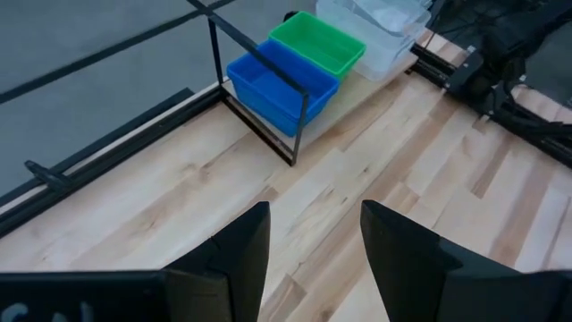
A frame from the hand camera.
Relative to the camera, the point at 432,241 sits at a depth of 7 cm.
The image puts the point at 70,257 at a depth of 40 cm.
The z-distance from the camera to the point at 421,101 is 66 cm.
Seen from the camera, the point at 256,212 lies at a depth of 9 cm.
